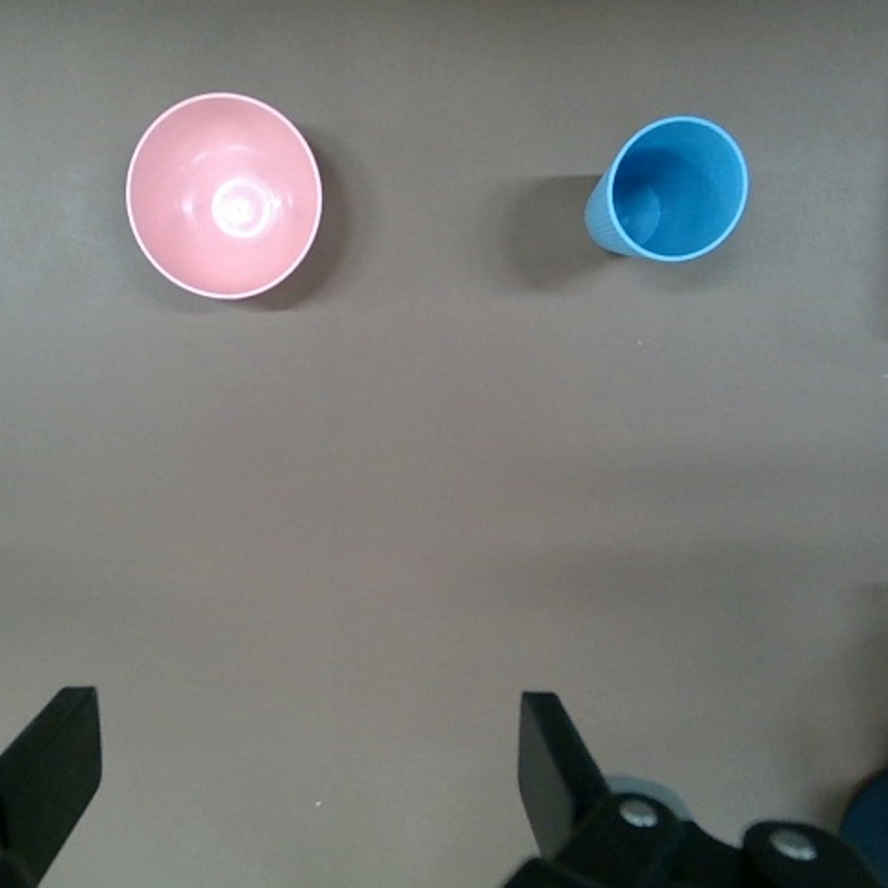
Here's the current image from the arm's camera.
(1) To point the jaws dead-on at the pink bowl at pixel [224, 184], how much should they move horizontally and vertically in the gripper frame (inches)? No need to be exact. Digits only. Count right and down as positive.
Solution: [-3, -8]
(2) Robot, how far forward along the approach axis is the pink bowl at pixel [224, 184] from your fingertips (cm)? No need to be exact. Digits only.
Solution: 39
